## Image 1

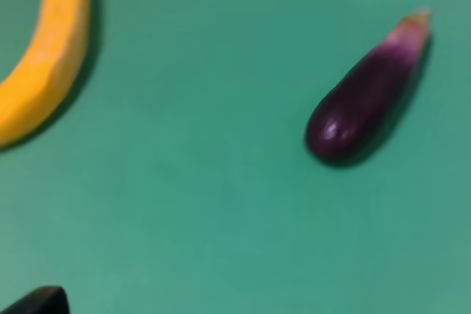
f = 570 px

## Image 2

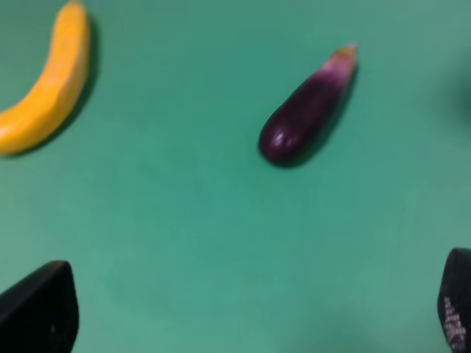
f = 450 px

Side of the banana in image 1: left.
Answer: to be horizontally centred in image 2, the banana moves right.
